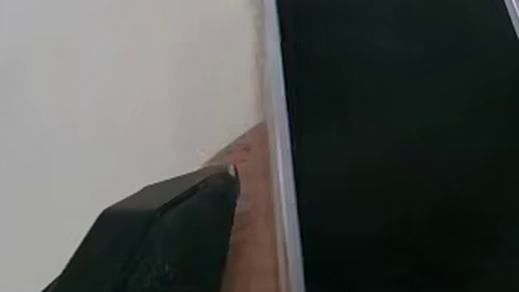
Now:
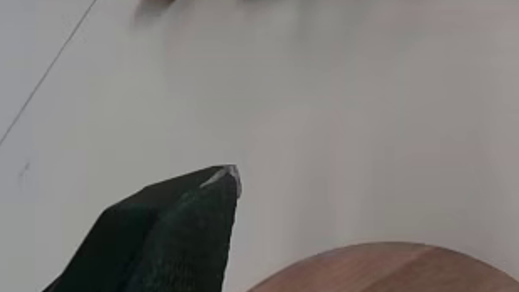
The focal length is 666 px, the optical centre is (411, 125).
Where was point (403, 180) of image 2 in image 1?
out of view
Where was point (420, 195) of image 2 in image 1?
out of view
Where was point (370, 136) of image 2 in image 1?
out of view
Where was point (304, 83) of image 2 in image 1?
out of view
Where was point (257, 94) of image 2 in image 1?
out of view
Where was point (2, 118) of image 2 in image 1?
out of view
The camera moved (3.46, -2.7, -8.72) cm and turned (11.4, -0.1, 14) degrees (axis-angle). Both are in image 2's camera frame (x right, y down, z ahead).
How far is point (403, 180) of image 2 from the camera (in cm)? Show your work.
Match in image 1: out of view, so can't triangulate
Estimated depth ≈ 26.4 cm
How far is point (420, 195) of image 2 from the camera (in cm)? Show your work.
Match in image 1: out of view, so can't triangulate
Estimated depth ≈ 25.8 cm
